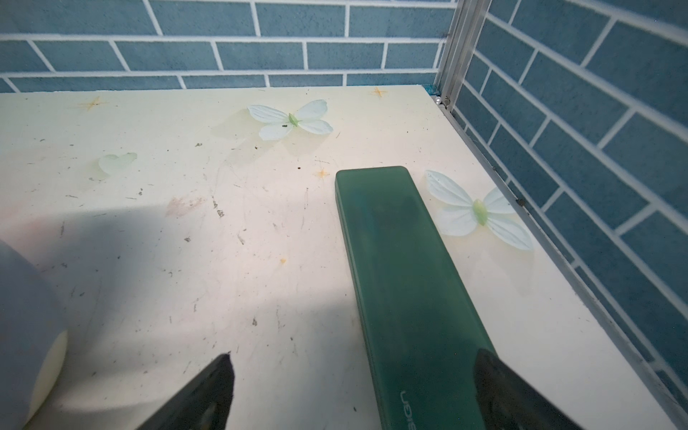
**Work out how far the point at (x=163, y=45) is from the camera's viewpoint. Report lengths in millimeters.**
about 326 millimeters

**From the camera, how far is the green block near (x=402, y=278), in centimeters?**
about 16.8 centimeters

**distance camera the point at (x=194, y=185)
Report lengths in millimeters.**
about 239 millimeters

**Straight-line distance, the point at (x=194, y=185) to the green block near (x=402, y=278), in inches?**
about 8.5 inches

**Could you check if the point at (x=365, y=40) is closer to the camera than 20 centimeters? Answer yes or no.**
no

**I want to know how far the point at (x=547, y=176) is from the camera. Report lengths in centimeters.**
about 27.5 centimeters

